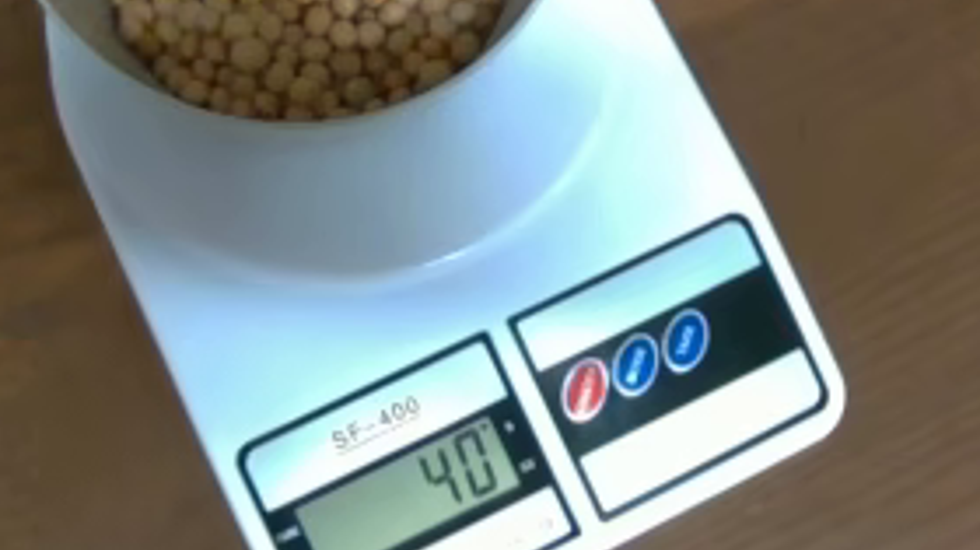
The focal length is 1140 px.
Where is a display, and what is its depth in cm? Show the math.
Pixel: (453, 474)
Edge pixels: (311, 542), (507, 449)
Size in the image = √((507 − 311)² + (542 − 449)²) = 217 px
True size ≈ 5.2 cm
Depth = focal length × true size / size in the image = 1140 × 5.2 / 217 = 27.3 cm
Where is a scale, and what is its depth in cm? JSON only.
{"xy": [498, 355], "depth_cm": 28.3}
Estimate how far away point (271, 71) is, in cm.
25.8
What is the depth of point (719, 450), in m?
0.289
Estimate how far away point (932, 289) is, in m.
0.318
